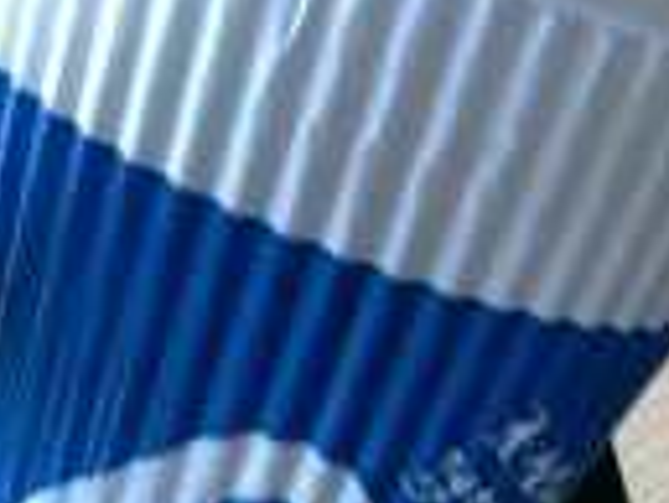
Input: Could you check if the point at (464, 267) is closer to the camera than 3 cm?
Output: no
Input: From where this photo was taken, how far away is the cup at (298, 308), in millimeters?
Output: Looks like 67 mm.
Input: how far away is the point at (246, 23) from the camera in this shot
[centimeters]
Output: Around 6.0 cm.
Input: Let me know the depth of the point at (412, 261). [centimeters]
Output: Roughly 6.6 cm from the viewpoint.
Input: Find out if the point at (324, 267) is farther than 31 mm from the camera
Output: yes
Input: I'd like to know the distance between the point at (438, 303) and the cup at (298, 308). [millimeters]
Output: Around 8 mm, point to point.
